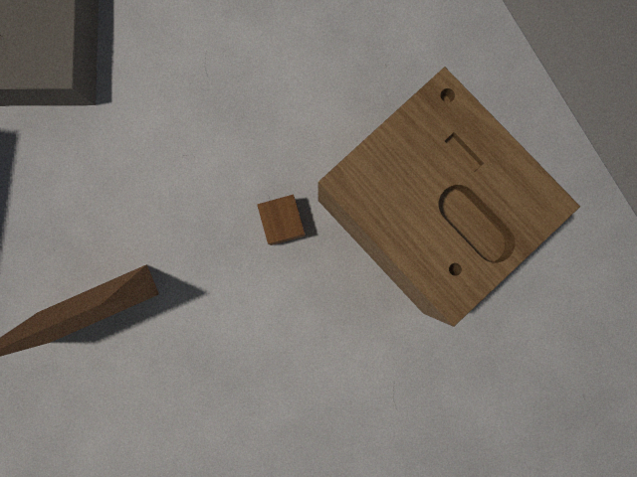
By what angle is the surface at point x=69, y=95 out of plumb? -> 0 degrees
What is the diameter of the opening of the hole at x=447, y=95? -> 8mm
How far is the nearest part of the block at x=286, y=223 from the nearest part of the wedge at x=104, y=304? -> 84mm
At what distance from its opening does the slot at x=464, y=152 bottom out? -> 6mm
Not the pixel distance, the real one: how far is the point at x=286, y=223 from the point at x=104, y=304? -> 118mm
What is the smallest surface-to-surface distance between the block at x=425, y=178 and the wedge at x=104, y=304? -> 128mm
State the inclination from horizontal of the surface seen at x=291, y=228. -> 0 degrees
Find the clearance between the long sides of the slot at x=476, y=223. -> 22mm
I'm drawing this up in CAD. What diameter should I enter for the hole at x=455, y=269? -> 7mm
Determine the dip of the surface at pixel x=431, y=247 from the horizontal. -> 0 degrees
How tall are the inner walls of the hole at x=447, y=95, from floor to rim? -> 9mm
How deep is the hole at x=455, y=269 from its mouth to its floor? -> 14mm
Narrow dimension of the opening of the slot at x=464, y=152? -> 7mm
